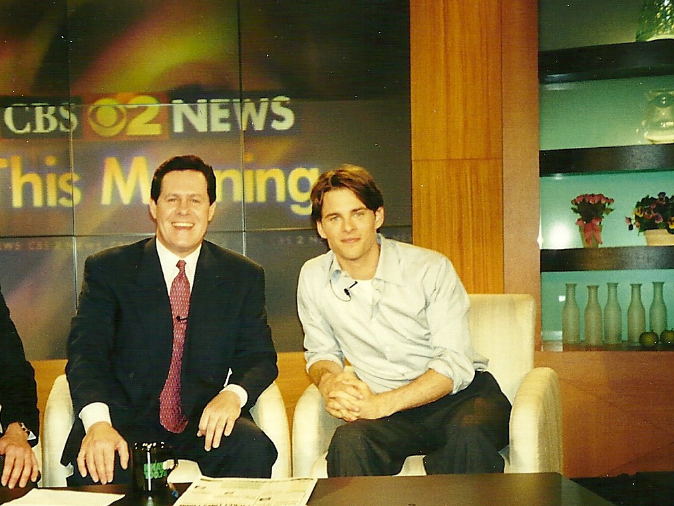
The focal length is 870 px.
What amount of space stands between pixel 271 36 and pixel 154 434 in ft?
6.46

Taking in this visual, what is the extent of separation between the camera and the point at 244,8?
12.2 ft

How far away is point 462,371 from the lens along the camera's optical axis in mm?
2618

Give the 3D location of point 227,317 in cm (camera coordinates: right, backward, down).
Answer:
(-32, -255, 19)

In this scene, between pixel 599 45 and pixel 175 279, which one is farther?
pixel 599 45

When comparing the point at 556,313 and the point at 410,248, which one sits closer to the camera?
the point at 410,248

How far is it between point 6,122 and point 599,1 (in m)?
2.70

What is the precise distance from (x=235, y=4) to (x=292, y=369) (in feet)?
5.16

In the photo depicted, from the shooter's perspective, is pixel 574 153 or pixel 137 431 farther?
pixel 574 153

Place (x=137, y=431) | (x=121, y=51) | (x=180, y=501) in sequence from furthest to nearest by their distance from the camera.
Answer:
(x=121, y=51) → (x=137, y=431) → (x=180, y=501)

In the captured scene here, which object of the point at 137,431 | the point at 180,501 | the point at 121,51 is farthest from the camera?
the point at 121,51

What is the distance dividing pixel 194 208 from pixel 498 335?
108 cm

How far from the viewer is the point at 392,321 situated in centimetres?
271

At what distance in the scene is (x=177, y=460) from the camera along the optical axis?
2.24 m

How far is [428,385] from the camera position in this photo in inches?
101

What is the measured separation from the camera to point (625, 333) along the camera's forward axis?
3967 millimetres

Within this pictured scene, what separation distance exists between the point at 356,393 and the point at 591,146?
2134 millimetres

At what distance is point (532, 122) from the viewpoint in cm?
381

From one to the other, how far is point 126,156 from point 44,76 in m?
0.48

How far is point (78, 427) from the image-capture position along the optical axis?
7.63 feet

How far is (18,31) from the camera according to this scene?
3.61 m

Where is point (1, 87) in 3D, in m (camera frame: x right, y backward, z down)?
(-1.42, -3.61, -0.71)

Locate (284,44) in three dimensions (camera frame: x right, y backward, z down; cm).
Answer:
(-23, -377, -88)
